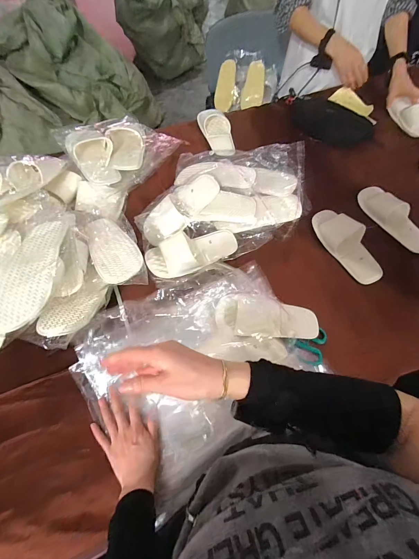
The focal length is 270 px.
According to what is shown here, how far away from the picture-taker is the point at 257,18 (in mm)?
1294

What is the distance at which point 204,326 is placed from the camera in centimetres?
58.4

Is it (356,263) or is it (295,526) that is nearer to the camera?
(295,526)

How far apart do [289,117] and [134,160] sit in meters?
0.582

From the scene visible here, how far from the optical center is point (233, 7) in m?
2.068

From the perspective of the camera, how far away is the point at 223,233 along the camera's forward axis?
705 mm

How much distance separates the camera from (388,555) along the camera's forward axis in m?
0.175

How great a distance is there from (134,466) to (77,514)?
12.1cm

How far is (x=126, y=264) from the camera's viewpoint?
1.871ft

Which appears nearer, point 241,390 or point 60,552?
point 241,390

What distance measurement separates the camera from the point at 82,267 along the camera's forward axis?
0.566 meters

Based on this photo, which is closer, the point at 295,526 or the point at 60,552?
the point at 295,526

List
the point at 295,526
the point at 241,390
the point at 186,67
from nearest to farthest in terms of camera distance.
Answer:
the point at 295,526 < the point at 241,390 < the point at 186,67

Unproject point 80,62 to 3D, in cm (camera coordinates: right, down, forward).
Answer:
(-65.7, -110.7, 137.0)

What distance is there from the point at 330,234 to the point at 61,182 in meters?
0.732

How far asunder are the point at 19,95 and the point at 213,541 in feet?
6.035

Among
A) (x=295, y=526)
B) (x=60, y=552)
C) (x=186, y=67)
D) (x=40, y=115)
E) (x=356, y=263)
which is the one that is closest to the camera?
(x=295, y=526)

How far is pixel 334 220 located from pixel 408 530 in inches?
26.23

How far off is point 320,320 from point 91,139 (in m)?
0.793

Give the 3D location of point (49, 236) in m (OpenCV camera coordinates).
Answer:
(-0.338, -0.090, 0.565)

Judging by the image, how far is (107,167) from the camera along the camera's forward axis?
2.498 feet

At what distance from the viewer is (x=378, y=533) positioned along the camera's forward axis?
0.189 metres

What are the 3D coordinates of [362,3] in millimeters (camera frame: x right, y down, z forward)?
(508, -920, 893)
